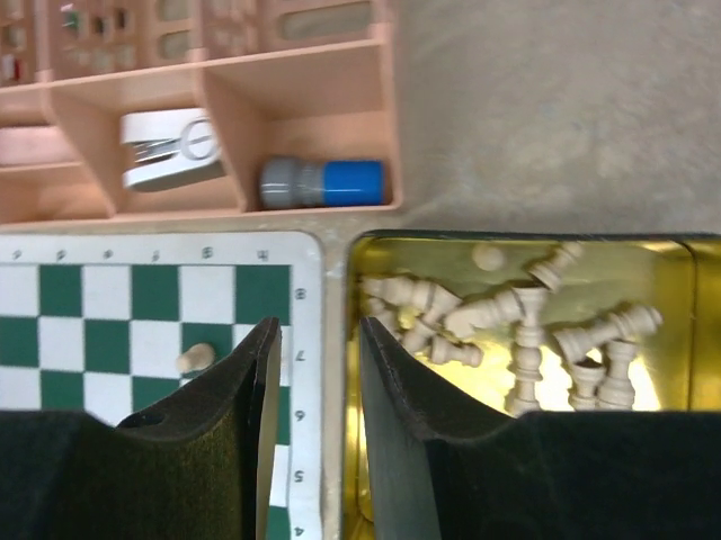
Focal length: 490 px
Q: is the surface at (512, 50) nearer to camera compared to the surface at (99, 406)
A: Yes.
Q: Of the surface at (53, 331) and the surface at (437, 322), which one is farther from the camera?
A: The surface at (53, 331).
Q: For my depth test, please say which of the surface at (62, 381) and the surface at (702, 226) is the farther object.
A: The surface at (62, 381).
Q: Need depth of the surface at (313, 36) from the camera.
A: 11.3 in.
